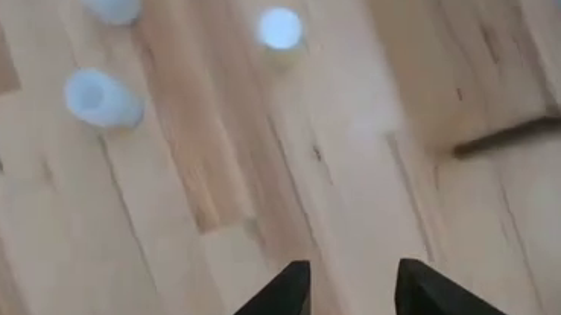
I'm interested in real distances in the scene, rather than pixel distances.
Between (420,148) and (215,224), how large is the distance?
165 millimetres

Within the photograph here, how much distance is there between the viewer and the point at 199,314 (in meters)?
0.36

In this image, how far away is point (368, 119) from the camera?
37.3 cm

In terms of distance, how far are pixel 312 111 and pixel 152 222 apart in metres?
0.14

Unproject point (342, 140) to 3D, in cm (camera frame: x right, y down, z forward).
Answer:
(4.7, -1.2, 37.2)

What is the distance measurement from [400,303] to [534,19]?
363 mm

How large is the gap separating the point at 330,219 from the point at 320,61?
11.9 centimetres

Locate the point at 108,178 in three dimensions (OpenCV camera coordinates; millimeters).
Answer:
(-124, 16, 365)

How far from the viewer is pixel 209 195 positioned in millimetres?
366

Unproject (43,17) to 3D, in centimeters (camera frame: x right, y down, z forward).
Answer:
(-17.0, -10.0, 37.3)

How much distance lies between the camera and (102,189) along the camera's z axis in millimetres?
364

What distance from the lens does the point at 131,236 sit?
362 mm

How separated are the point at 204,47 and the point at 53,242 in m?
0.18

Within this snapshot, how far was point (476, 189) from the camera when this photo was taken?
0.37 meters

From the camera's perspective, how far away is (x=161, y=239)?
0.36 metres

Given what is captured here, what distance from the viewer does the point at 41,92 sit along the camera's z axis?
36.8 centimetres

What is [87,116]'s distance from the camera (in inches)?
12.99

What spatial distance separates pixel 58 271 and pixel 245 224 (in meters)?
0.14
